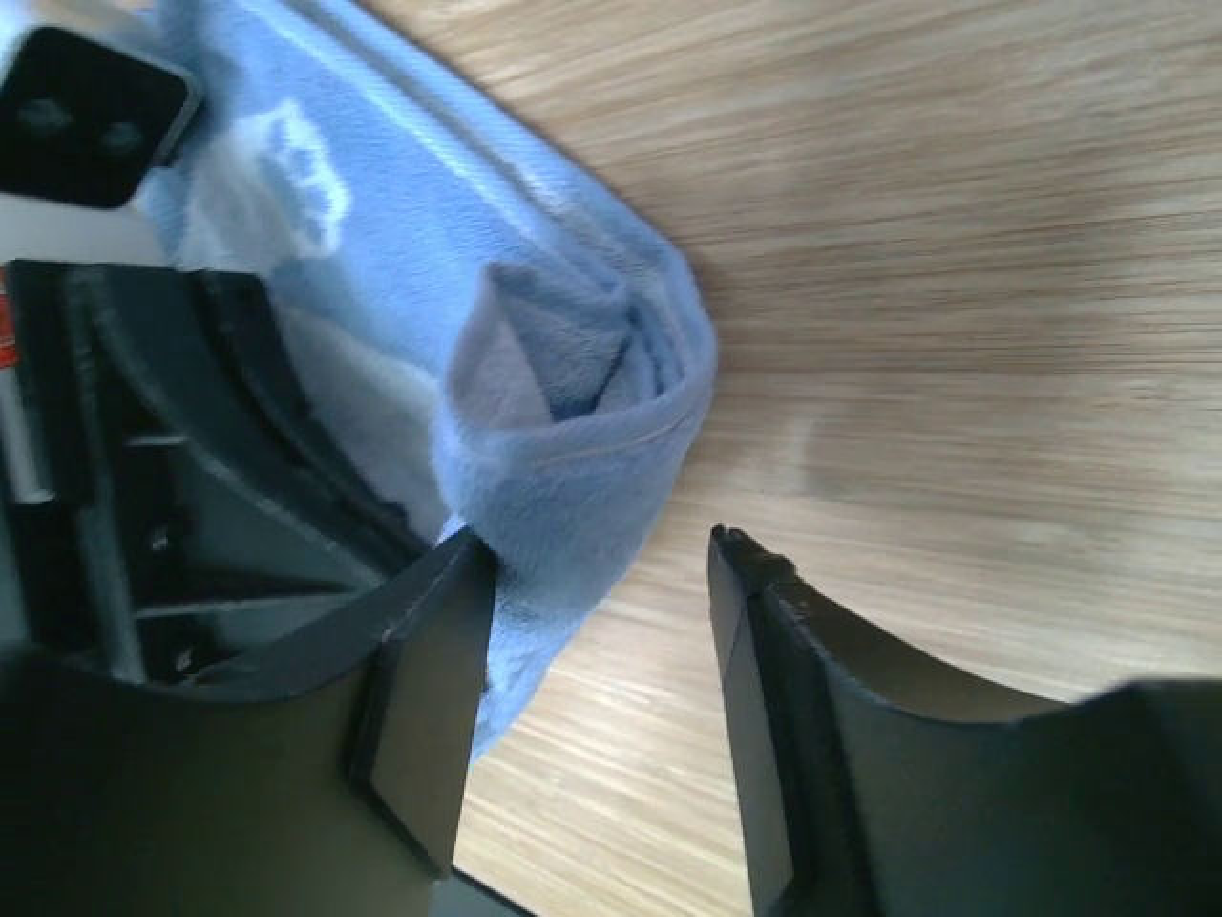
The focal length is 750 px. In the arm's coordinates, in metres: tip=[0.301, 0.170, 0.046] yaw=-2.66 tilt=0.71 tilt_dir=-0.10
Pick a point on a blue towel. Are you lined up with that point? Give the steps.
Blue towel: pixel (503, 344)
Going straight down, the gripper lands at: (599, 547)
Offset right in the picture ≈ -0.024 m
Offset up in the picture ≈ 0.036 m
Picture right, in the arm's axes = (cos(yaw), sin(yaw)) = (cos(-2.66), sin(-2.66)) = (-0.886, -0.463)
Picture up, in the arm's axes = (-sin(yaw), cos(yaw)) = (0.463, -0.886)
Move = offset right × picture right + offset up × picture up = -0.024 × (-0.886, -0.463) + 0.036 × (0.463, -0.886) = (0.038, -0.021) m
New position = tip + move = (0.301, 0.170) + (0.038, -0.021) = (0.339, 0.149) m
Distance to move = √(0.038² + (-0.021)²) = 0.043 m
Lined up (within 0.02 m)? 0.043 ≥ 0.02, so no
